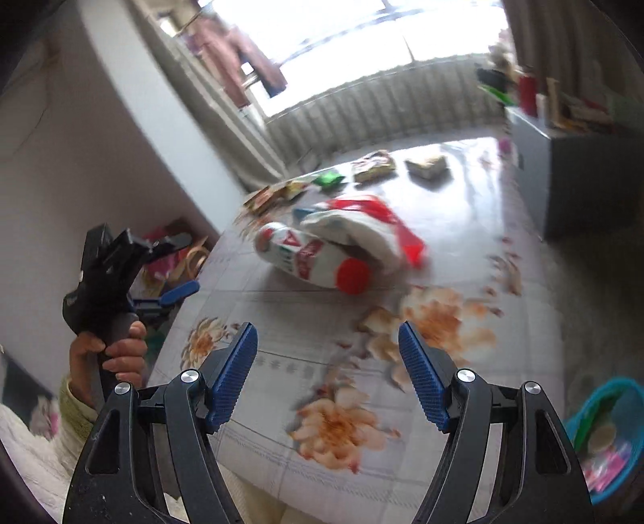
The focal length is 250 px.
pixel (145, 227) depth (from camera):
1.050 metres
pixel (353, 273) distance from viewpoint:
0.253 metres
the bottle at pixel (314, 257) to pixel (265, 428) dist:
0.184 metres
pixel (273, 393) → pixel (145, 227) length:
1.310 metres
greater camera distance (the bottle at pixel (314, 257), pixel (296, 94)):
Pixel (296, 94)
spatial distance pixel (482, 194) to pixel (353, 273):
0.214 metres
camera-to-pixel (273, 393) distance:
0.219 metres
